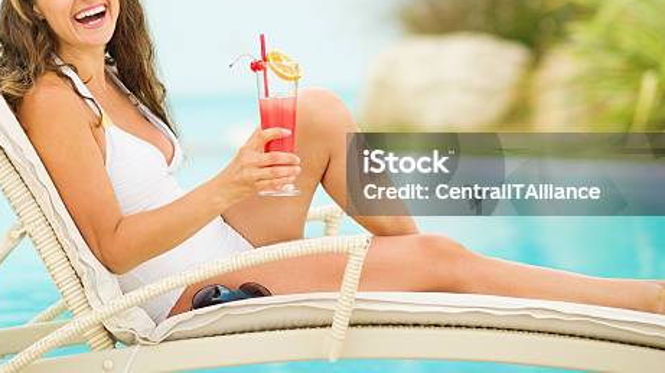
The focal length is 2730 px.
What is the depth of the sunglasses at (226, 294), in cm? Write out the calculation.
Endpoints: (191, 304), (269, 290)
Physical size ≈ 15.6 cm
Size in the image = √((269 − 191)² + (304 − 290)²) = 79 px
Depth = focal length × physical size / size in the image = 2730 × 15.6 / 79 = 539.1 cm
